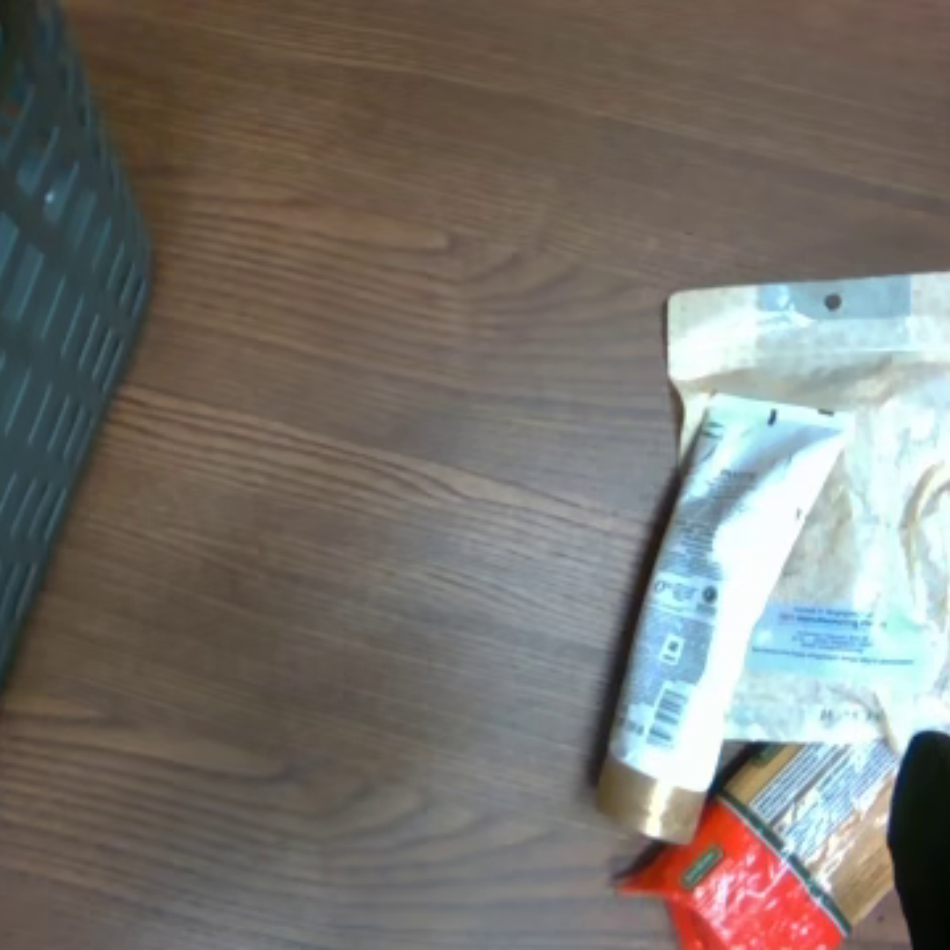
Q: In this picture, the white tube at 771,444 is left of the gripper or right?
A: right
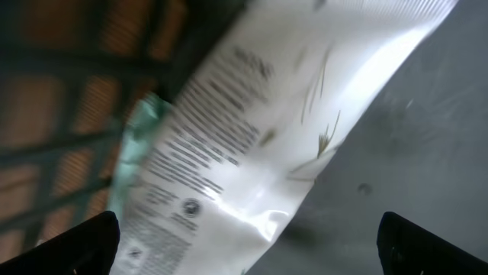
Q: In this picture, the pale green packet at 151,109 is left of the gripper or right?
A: left
